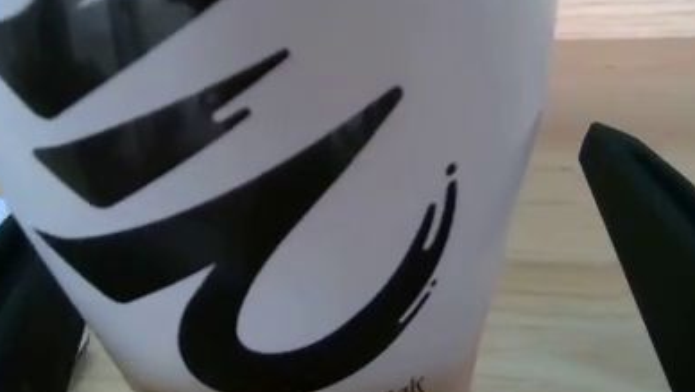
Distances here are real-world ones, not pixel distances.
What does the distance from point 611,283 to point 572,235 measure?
2.9 centimetres

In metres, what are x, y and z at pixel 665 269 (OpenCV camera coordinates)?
(0.050, 0.012, 0.095)

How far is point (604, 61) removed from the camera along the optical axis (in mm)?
359

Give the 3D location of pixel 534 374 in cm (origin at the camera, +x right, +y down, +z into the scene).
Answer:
(6.2, 6.0, 20.1)

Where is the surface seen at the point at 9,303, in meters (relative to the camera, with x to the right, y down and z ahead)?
(-0.045, 0.014, 0.075)

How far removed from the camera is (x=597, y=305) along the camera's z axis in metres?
0.22

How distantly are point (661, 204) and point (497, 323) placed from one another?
0.428 ft

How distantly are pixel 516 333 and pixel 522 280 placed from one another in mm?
27

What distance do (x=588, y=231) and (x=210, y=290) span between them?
0.23 metres

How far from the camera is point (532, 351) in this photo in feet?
0.68

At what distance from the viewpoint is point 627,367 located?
0.20 metres

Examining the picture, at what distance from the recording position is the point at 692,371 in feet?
0.30

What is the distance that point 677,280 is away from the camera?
0.09m

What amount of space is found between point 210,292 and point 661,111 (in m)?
0.32

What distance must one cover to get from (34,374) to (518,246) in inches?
8.16

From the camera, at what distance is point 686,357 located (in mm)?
91

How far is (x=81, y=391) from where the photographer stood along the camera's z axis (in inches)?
7.89

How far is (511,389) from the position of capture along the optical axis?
7.76 inches
